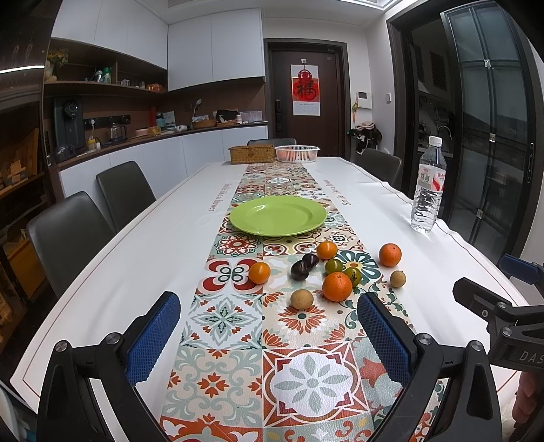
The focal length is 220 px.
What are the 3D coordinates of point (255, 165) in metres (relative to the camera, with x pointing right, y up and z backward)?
(-0.090, 0.299, -1.138)

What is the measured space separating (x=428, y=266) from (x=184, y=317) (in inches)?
15.93

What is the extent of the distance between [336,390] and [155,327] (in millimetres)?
179

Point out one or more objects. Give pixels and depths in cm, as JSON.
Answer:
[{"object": "green plate", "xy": [277, 215], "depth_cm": 50.8}, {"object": "table", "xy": [138, 260], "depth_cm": 36.4}]

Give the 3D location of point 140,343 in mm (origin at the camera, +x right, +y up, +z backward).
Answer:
(-50, -46, -61)

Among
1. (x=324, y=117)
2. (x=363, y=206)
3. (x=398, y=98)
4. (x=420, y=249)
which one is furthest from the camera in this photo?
(x=324, y=117)

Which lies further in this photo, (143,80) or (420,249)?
(143,80)

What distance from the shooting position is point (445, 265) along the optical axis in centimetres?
30.3

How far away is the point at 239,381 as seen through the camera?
0.17 meters

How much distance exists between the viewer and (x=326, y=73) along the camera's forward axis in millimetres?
2128

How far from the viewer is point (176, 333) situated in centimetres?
21.9

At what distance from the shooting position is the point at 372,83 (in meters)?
1.95

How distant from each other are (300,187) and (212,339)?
0.60 metres

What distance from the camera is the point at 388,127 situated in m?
1.85

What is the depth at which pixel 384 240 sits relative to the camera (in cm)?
39.6

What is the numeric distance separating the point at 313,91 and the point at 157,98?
5.914ft

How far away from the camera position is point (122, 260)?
1.196 feet
